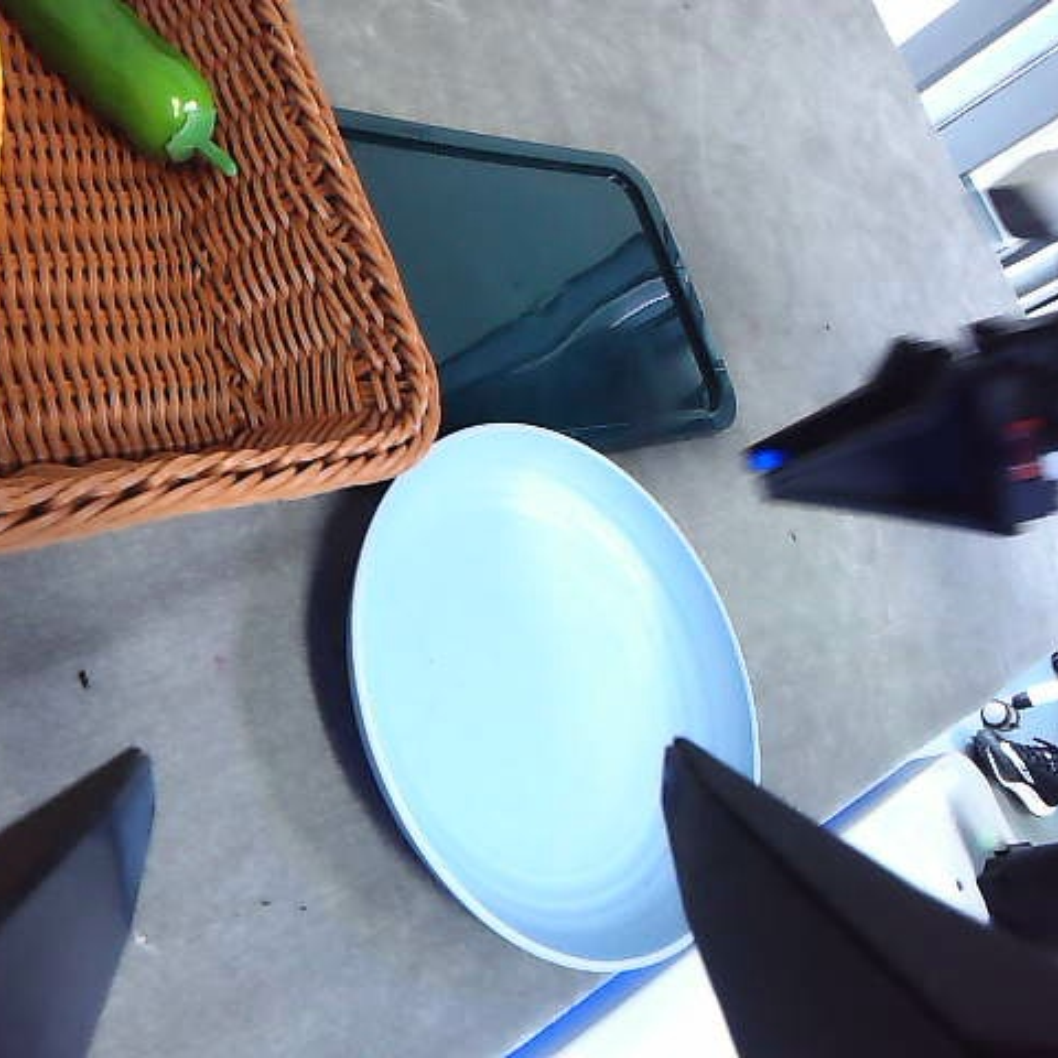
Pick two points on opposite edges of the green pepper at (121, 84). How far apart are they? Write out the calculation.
Real span ≈ 3.2 cm
Edges: (95, 111), (164, 40)
Span in the image = √((164 - 95)² + (111 - 40)²) = 99 px
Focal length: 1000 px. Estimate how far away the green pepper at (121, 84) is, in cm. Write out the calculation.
Depth = focal length · real span / span in the image = 1000 · 3.2 / 99 = 32.3 cm
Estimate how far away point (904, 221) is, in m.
0.801
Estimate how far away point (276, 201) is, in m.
0.334
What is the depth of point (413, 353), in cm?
31.9
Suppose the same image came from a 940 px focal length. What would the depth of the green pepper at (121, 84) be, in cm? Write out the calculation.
Depth = focal length · real span / span in the image = 940 · 3.2 / 99 = 30.4 cm
